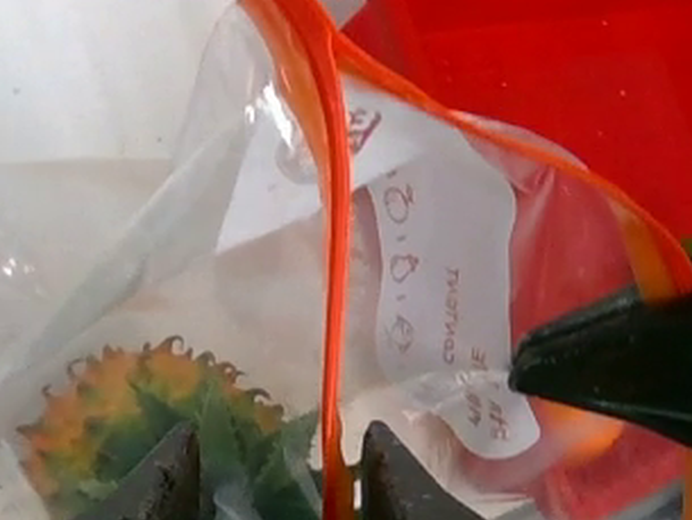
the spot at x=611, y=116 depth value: 60 centimeters
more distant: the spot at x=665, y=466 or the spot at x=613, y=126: the spot at x=613, y=126
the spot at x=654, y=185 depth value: 61 centimeters
